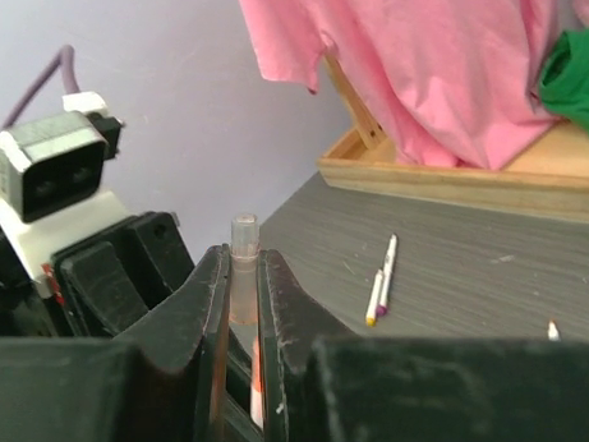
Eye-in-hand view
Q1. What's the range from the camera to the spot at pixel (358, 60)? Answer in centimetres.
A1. The spot at pixel (358, 60) sits about 61.3 cm away.

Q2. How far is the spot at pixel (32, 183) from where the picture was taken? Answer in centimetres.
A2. Looks like 20.0 cm.

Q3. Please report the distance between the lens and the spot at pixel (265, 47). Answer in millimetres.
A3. 577 mm.

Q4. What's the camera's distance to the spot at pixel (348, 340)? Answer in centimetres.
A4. That's 3.6 cm.

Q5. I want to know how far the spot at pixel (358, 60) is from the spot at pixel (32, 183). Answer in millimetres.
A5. 488 mm

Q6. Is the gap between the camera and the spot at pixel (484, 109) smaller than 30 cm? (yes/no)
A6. no

